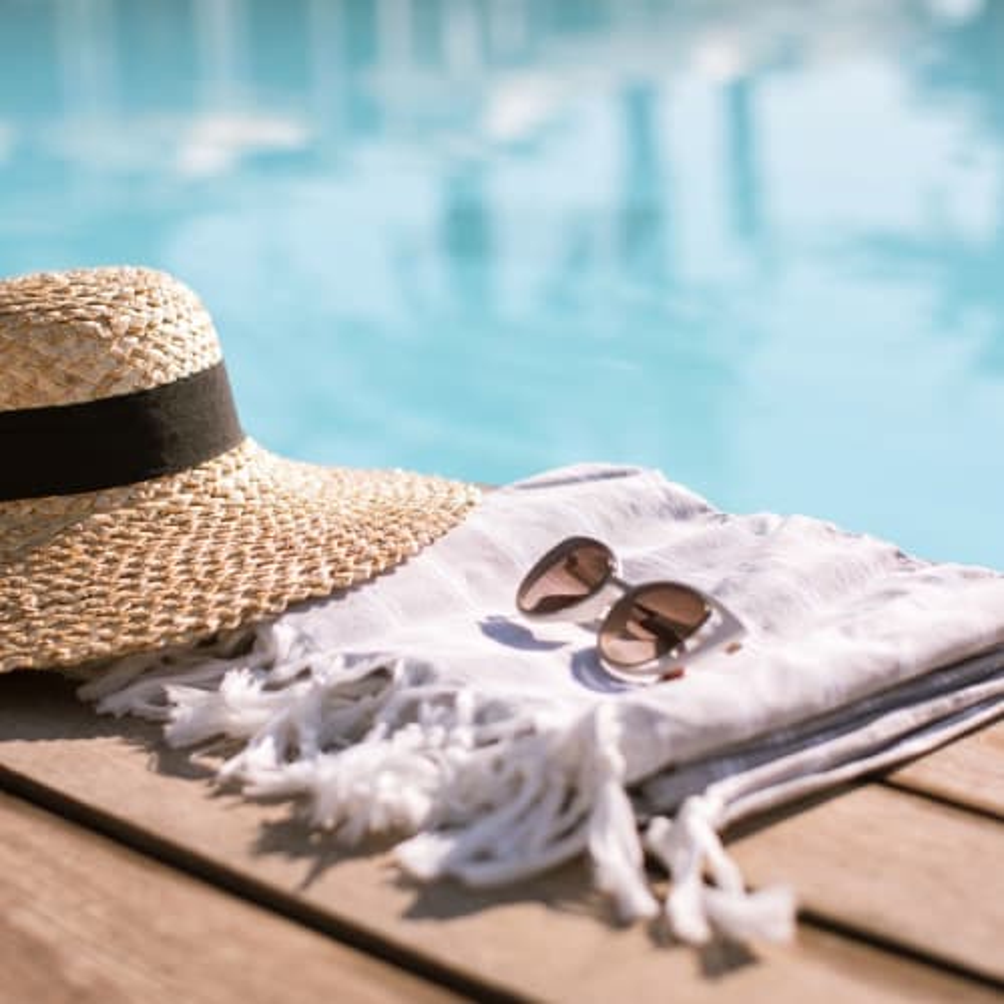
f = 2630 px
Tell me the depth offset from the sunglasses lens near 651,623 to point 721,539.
0.7 ft

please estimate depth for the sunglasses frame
5.0 ft

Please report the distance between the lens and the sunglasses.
5.0 ft

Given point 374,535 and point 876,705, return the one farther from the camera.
point 374,535

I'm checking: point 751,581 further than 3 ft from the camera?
yep

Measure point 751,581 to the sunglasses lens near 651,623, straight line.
0.4 ft

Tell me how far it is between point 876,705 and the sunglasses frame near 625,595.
0.5 ft

